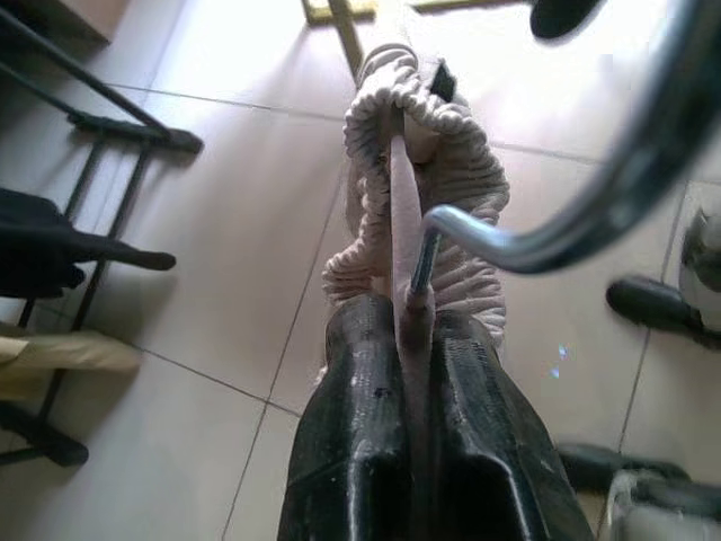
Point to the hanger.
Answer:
(424, 244)

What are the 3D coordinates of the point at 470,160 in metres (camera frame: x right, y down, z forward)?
(0.031, -0.030, 0.129)

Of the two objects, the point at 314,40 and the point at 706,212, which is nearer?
the point at 706,212

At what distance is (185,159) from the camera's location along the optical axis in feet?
3.273

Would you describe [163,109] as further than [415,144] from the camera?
Yes

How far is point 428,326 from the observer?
0.079 metres

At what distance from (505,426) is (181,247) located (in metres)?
0.976

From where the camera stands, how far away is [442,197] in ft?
0.439

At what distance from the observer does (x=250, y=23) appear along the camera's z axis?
1.014 meters

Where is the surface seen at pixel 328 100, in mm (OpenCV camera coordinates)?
(-63, -331, 905)

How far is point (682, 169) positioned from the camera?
0.174 feet

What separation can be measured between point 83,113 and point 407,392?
4.067 feet

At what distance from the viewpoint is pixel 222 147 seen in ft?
3.181

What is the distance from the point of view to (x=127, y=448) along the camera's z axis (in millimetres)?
907

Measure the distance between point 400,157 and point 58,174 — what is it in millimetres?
1296

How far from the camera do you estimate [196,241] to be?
3.098 feet

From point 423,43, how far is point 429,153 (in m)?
0.055

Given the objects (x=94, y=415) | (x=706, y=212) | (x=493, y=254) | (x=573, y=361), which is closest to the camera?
(x=493, y=254)
